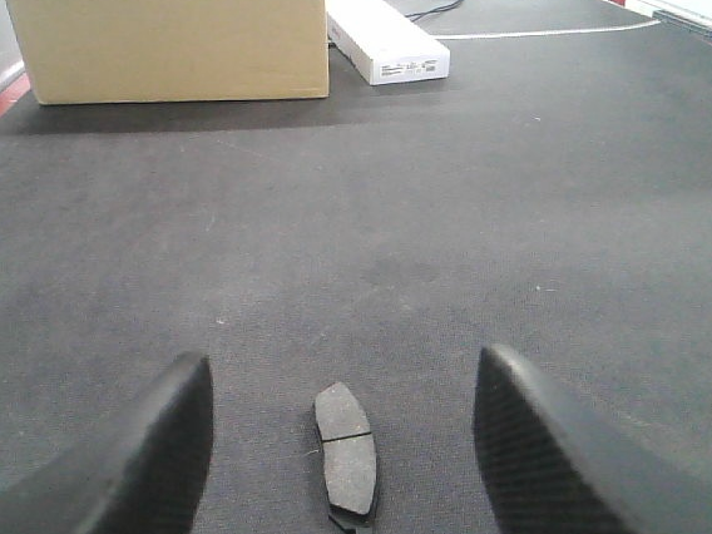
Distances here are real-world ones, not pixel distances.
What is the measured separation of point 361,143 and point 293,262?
297mm

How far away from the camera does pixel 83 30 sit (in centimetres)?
88.8

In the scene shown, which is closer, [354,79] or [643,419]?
[643,419]

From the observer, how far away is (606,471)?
3.11 inches

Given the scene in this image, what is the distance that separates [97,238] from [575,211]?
506 millimetres

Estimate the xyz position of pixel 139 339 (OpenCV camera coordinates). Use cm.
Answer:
(-17.5, 5.8, 50.6)

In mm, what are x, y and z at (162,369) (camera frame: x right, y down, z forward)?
(-147, 78, 476)

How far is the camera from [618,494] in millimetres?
74

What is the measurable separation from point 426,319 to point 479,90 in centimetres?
60.8

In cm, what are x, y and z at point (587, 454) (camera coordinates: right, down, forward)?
(3.0, 2.4, 8.3)

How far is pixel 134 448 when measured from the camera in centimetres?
8.3

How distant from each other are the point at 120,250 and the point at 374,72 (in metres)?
0.578

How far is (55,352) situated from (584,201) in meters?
0.549

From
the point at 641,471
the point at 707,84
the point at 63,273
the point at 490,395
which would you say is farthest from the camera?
the point at 707,84

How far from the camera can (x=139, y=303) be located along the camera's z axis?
1.780 ft

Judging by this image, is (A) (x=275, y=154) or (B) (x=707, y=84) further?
(B) (x=707, y=84)

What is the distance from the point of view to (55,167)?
78.1cm

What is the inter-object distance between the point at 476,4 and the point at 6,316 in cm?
139.8

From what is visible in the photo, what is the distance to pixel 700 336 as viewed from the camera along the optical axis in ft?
1.661

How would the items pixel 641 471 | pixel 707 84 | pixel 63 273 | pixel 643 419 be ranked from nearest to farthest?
pixel 641 471
pixel 643 419
pixel 63 273
pixel 707 84

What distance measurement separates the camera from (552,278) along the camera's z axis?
570 millimetres

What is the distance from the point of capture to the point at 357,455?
0.394m

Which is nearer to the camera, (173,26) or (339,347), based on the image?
(339,347)
